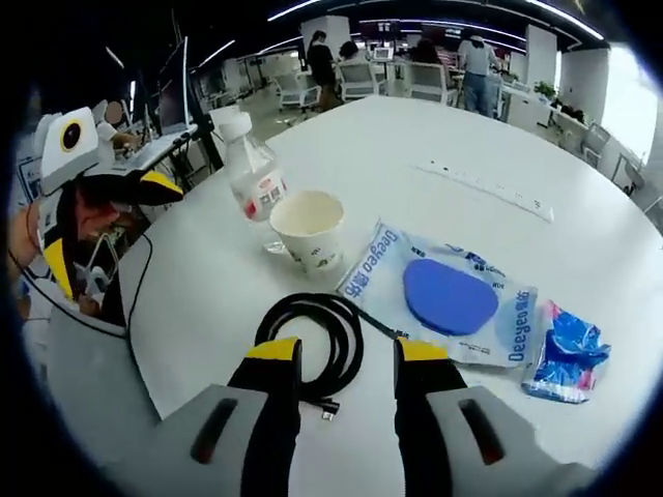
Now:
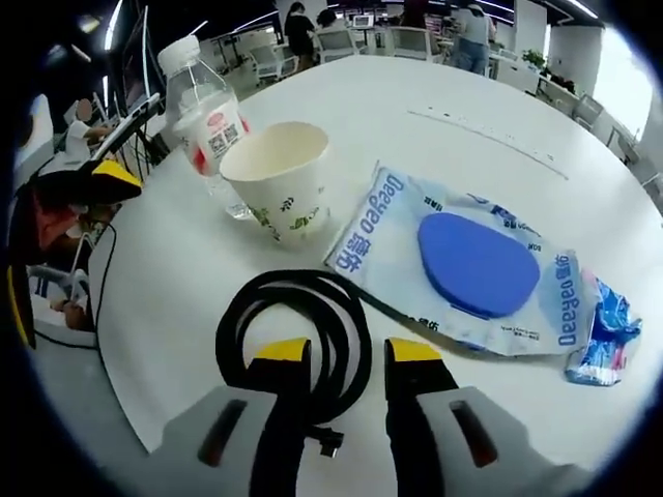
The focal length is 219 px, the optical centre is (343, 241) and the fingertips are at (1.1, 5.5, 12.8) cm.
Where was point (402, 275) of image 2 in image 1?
[389, 302]
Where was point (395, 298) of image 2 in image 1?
[382, 316]
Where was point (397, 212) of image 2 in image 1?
[390, 258]
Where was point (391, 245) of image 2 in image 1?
[383, 281]
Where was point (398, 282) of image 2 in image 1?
[386, 306]
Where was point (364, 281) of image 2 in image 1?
[362, 304]
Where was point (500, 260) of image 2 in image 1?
[465, 295]
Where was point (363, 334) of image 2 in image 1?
[358, 339]
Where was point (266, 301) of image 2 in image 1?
[293, 314]
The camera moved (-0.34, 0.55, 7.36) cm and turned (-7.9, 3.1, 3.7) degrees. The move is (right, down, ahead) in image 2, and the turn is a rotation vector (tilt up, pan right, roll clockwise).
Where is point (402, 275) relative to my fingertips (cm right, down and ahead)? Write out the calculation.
In image 1: (389, 302)
Lens distortion: small
Corrected for the turn = (389, 302) rotated by (7.9, -3.1, -3.7) degrees = (378, 267)
Parallax in x = 378 - 402 = -24 px
Pixels from centre = 378 - 343 = 35 px
Depth = (focal length · move right - pixels from centre · move ahead) / parallax = (219 · (-0.34) - 35 · 7.36) / (-24) = (-74.46 - 257.6) / (-24) = -332.06 / (-24) = 13.8 cm
Right of the camera ≈ 3.8 cm
Down from the camera ≈ 2.3 cm
Offset = (right, down, depth) - fingertips = (3.8, 2.3, 13.8) - (1.1, 5.5, 12.8) = (2.7, -3.2, 1.0) cm
Between the fingers? no
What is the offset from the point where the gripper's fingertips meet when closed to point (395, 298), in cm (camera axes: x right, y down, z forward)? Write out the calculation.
In image 1: (382, 316)
Lens distortion: small
Corrected for the turn = (382, 316) rotated by (7.9, -3.1, -3.7) degrees = (372, 281)
Parallax in x = 372 - 395 = -23 px
Pixels from centre = 372 - 343 = 29 px
Depth = (focal length · move right - pixels from centre · move ahead) / parallax = (219 · (-0.34) - 29 · 7.36) / (-23) = (-74.46 - 213.44) / (-23) = -287.9 / (-23) = 12.5 cm
Right of the camera ≈ 3.1 cm
Down from the camera ≈ 3.4 cm
Offset = (right, down, depth) - fingertips = (3.1, 3.4, 12.5) - (1.1, 5.5, 12.8) = (2.0, -2.1, -0.3) cm
Between the fingers? no
